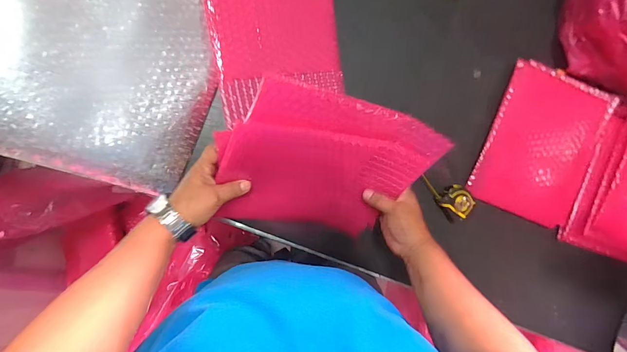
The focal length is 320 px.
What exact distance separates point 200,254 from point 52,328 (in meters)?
0.515

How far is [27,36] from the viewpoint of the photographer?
0.385 meters

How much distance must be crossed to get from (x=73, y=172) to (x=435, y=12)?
2.068ft

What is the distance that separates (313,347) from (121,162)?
39.4 cm

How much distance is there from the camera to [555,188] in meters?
0.646

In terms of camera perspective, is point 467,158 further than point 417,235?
Yes

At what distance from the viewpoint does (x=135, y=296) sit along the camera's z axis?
1.084ft

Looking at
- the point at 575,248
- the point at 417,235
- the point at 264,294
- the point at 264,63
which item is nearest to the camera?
the point at 264,294

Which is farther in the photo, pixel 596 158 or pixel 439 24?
pixel 596 158

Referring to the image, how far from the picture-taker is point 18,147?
16.17 inches

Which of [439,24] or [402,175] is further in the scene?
[439,24]

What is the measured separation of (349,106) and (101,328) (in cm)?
33.3

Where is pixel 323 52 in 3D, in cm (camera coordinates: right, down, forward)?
(1.7, -20.5, 53.2)

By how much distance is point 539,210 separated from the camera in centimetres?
64.6

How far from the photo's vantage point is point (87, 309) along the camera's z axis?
30.1cm

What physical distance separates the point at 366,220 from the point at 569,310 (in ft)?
1.636

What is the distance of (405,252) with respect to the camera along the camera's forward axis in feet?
1.446

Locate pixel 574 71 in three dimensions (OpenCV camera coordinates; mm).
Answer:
(490, -197, 599)

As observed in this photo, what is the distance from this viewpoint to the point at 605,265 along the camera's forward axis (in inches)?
24.72

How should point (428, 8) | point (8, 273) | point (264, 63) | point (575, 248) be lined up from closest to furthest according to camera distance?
point (264, 63), point (428, 8), point (575, 248), point (8, 273)

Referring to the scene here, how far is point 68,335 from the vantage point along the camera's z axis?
0.281 m

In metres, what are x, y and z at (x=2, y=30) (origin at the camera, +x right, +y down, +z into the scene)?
(-0.363, -0.169, 0.372)

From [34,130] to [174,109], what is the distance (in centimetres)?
17.1
